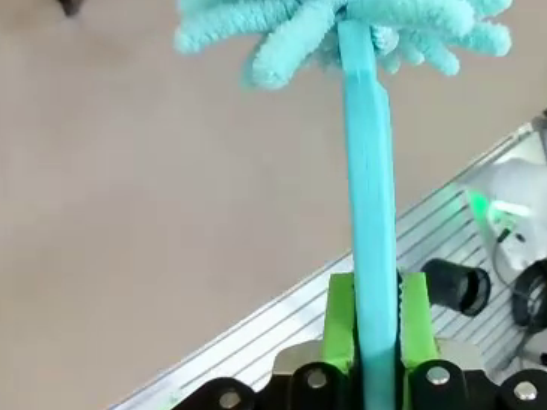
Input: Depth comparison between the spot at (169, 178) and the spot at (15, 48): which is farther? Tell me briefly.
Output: Farther: the spot at (169, 178)
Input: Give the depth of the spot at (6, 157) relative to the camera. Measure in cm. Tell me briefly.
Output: About 47.8 cm from the camera.
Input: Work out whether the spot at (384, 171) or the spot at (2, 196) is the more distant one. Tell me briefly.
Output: The spot at (2, 196), by depth.
